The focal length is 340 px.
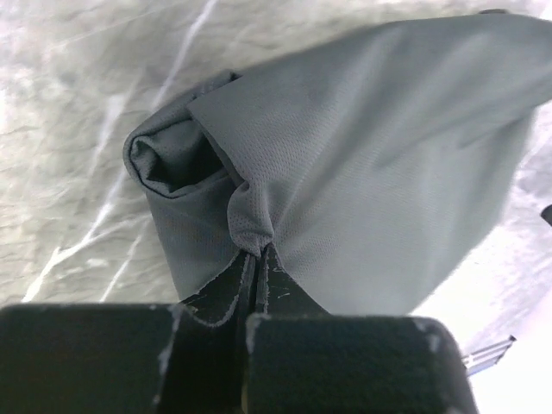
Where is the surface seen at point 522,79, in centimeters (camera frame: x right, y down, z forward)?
(14.2, -7.4, 19.2)

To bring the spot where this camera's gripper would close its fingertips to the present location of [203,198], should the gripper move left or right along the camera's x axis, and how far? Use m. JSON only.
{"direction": "left", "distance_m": 0.024}

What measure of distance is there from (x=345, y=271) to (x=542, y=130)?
0.773 feet

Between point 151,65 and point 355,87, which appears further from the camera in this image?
point 355,87

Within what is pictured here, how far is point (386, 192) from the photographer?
19.2cm

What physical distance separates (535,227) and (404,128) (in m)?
0.34

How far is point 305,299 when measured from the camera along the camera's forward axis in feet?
0.28

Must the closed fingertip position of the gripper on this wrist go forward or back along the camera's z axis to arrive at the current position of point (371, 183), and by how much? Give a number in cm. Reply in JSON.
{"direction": "forward", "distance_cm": 3.5}

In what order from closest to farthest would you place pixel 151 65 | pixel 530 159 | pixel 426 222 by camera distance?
pixel 151 65 < pixel 426 222 < pixel 530 159

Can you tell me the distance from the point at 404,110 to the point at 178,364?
16.6 cm

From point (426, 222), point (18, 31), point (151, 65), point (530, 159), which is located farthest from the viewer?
point (530, 159)

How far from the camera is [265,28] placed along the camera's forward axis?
0.449ft

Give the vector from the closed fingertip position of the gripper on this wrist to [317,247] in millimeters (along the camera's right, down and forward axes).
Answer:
(29, 3, 33)

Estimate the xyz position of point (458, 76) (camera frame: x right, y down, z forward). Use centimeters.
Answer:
(9.6, -7.0, 17.6)

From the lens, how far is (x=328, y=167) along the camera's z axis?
163 millimetres

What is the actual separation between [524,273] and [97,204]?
0.56m

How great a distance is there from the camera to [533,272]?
0.50m

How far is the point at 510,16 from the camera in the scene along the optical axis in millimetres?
180

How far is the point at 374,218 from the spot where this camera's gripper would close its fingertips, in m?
0.08

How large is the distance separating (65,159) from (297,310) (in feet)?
0.35

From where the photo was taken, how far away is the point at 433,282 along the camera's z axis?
242 millimetres

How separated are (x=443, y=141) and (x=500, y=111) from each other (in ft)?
0.14

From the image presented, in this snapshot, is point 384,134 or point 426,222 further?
point 426,222

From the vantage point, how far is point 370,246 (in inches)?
7.93

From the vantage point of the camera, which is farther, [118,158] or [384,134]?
[384,134]

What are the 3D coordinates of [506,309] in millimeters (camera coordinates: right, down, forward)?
(373, 161, 537)

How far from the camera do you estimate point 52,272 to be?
0.484ft
